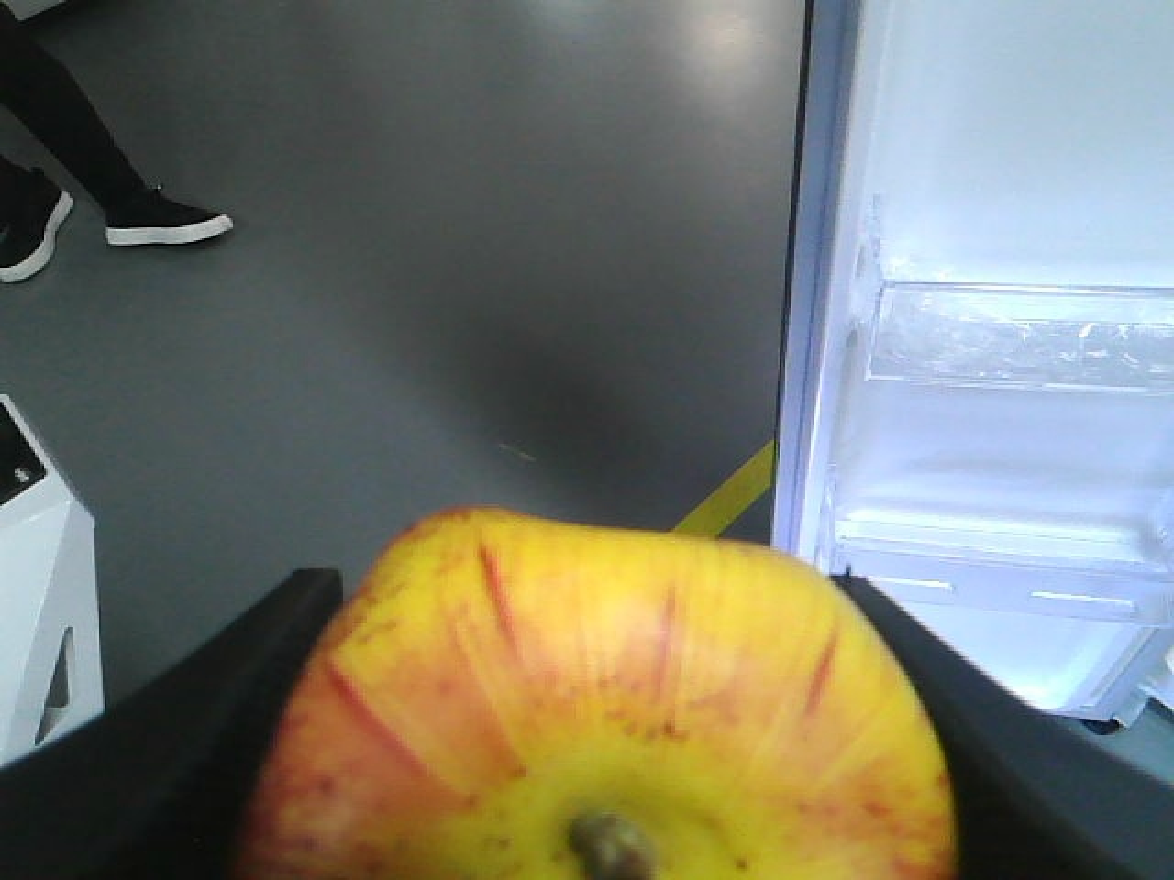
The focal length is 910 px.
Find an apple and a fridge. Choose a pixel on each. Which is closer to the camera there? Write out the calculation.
Apple: pixel (540, 697), depth: about 8.0 cm
Fridge: pixel (1053, 147), depth: about 51.0 cm
Comparison: 8.0 < 51.0
Closer to the camera: apple
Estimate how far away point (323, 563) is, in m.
1.349
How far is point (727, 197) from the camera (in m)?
1.822
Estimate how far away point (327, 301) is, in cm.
175.6
